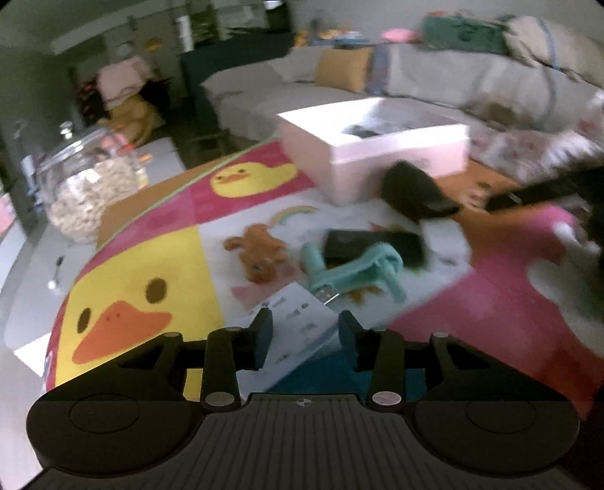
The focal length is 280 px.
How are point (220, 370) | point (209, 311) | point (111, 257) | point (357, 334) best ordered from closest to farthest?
point (220, 370)
point (357, 334)
point (209, 311)
point (111, 257)

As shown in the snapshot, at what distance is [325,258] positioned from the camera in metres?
0.229

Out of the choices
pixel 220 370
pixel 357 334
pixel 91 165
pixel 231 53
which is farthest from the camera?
pixel 231 53

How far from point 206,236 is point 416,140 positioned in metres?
0.252

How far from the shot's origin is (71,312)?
8.71 inches

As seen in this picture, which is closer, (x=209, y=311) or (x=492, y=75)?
(x=209, y=311)

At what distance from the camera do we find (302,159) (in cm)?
35.3

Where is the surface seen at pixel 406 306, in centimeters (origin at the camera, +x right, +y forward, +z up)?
(7.3, 18.8, -4.1)

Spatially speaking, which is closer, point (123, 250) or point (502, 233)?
point (502, 233)

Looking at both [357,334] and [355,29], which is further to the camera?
[355,29]

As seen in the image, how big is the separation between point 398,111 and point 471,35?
0.754m

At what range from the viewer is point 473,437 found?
0.040m

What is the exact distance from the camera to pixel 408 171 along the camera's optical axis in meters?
0.247

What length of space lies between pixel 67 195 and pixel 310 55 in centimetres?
177.3

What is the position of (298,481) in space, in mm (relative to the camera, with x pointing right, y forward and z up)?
(-1, 36, -40)

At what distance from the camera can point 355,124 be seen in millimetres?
440

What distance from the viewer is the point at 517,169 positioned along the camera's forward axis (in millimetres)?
386

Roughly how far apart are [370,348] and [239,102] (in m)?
1.722

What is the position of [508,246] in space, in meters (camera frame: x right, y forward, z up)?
(0.195, 0.215, 0.002)

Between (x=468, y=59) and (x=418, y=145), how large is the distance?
2.994 ft

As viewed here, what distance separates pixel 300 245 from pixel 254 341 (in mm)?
161

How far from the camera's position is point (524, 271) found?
0.621 feet

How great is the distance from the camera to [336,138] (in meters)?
0.444
